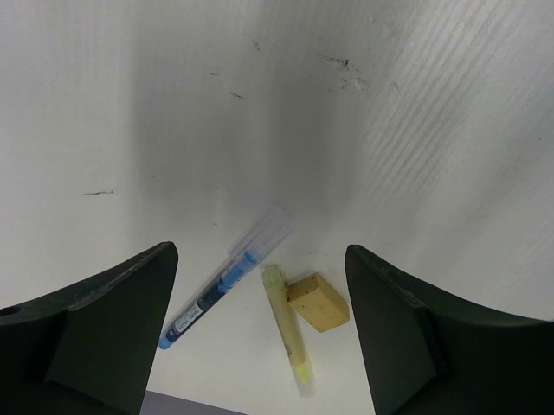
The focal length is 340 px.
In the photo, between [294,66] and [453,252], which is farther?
[453,252]

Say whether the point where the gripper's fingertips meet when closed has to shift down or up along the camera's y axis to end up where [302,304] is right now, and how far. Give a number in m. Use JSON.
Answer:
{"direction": "down", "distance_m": 0.035}

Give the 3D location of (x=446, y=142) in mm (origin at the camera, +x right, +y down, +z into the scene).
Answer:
(73, -30, 141)

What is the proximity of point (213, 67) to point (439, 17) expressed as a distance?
84 mm

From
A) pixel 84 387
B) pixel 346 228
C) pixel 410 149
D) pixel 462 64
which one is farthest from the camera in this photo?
pixel 346 228

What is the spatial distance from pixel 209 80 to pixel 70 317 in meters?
0.101

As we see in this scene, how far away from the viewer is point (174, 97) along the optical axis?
5.58 inches

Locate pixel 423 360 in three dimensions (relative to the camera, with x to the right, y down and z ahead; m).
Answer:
(0.033, 0.033, 0.075)

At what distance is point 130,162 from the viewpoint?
0.161 m

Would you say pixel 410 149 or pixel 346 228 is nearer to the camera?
pixel 410 149

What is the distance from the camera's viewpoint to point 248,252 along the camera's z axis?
0.182 m

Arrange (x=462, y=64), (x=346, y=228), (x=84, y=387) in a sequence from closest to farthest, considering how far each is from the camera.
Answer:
(x=84, y=387)
(x=462, y=64)
(x=346, y=228)

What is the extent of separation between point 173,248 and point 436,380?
4.63 inches

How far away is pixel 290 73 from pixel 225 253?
0.101 meters

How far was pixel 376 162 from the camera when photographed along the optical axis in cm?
14.9

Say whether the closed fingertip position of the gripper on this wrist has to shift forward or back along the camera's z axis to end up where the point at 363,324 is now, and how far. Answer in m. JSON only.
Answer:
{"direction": "back", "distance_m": 0.027}

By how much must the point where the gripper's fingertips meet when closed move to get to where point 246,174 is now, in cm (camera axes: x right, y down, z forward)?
(-0.7, -3.5, 1.0)

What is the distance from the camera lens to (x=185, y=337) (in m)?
0.236

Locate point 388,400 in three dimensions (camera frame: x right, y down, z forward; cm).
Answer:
(3.3, 5.5, 9.7)

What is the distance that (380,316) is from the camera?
104 millimetres

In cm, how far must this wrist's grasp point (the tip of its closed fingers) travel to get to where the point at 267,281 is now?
4.8

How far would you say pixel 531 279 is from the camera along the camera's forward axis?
0.178 meters

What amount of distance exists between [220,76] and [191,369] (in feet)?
0.719

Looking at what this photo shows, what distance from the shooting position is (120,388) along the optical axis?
9.7 centimetres

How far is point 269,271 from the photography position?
0.190 meters

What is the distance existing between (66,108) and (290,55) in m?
0.102
